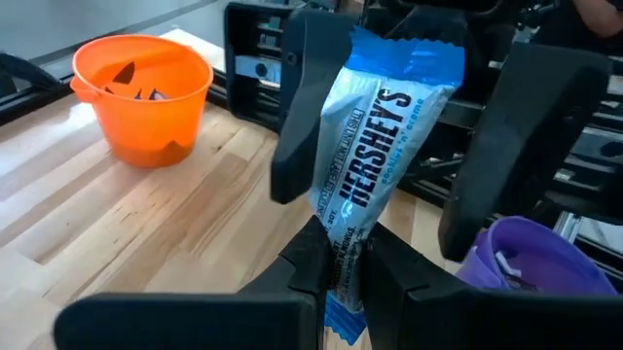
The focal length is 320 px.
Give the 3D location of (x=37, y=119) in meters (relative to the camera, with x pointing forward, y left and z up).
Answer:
(0.413, 0.365, 0.077)

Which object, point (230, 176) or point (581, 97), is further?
point (230, 176)

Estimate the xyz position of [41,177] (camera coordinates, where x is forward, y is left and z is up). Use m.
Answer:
(0.358, 0.312, 0.000)

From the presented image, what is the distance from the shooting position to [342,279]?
9.1 centimetres

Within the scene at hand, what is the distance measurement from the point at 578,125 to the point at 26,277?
409 millimetres

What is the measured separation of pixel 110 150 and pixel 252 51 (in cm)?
35.1

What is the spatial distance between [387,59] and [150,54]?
444 mm

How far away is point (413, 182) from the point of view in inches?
20.60

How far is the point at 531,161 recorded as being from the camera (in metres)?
0.108

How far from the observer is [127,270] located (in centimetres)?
31.5

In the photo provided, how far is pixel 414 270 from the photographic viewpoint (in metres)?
0.068

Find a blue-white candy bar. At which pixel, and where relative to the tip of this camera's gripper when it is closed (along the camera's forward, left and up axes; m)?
(375, 145), offset (-0.029, -0.006, 0.027)

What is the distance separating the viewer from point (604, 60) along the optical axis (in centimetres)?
9.3

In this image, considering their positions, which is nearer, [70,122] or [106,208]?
[106,208]

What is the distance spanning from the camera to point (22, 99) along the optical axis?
1.335ft

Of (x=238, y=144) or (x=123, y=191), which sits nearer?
(x=123, y=191)

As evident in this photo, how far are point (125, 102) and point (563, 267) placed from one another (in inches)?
20.79

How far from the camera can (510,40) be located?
0.121 m
